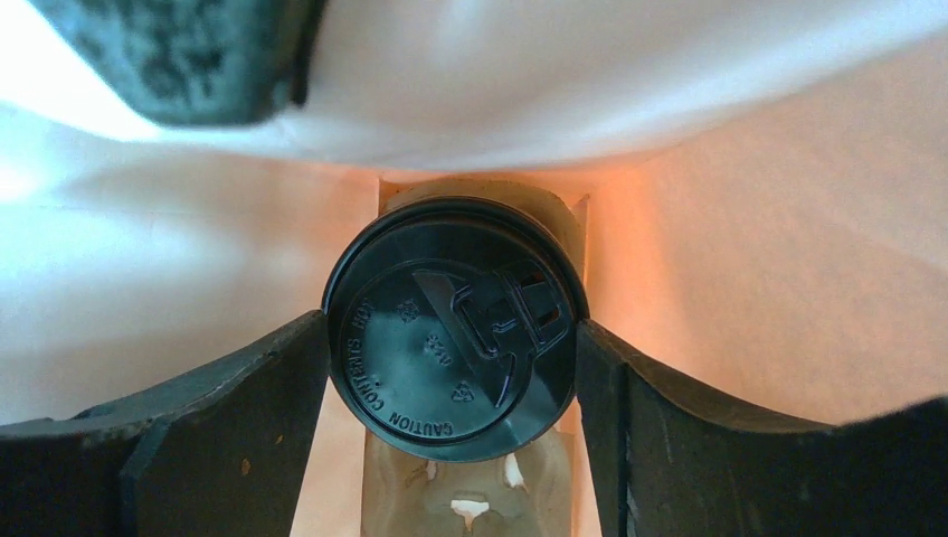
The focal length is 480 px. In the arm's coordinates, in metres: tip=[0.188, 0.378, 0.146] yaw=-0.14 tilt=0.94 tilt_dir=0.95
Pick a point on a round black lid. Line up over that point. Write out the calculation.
Round black lid: pixel (455, 299)
Going straight down, the gripper lands at: (450, 323)
Offset right in the image ≈ -0.001 m
Offset up in the image ≈ 0.009 m
Image right, in the arm's axes = (cos(yaw), sin(yaw)) = (cos(-0.14), sin(-0.14)) = (0.990, -0.140)
Image up, in the arm's axes = (-sin(yaw), cos(yaw)) = (0.140, 0.990)
Move = offset right * image right + offset up * image up = -0.001 * (0.990, -0.140) + 0.009 * (0.140, 0.990) = (0.000, 0.009) m
Target = tip + move = (0.188, 0.378) + (0.000, 0.009) = (0.188, 0.387) m
Distance to move = sqrt(0.000^2 + 0.009^2) = 0.009 m
Lined up before the move (within 0.02 m)? 0.009 < 0.02, so yes
